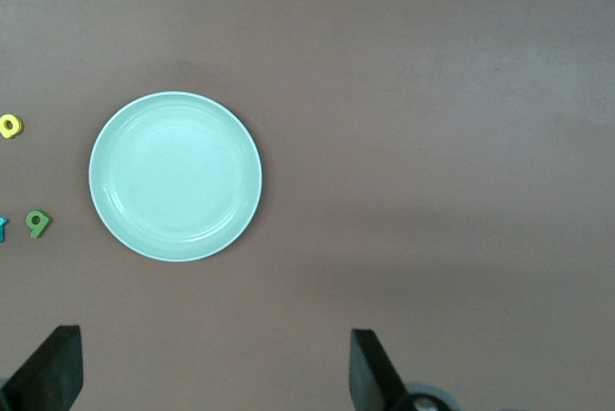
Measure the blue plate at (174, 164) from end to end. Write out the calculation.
Physical size ~ 19.7 cm
Edge pixels: (89, 176), (260, 176)
Size in pixels = 260 - 89 = 171 px
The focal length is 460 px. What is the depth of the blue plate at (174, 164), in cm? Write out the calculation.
Depth = focal length * physical size / size in pixels = 460 * 19.7 / 171 = 53.0 cm
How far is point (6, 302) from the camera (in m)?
0.58
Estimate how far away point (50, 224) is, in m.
0.56
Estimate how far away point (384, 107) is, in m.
0.54
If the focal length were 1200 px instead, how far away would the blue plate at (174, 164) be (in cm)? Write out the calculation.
Depth = focal length * physical size / size in pixels = 1200 * 19.7 / 171 = 138.2 cm
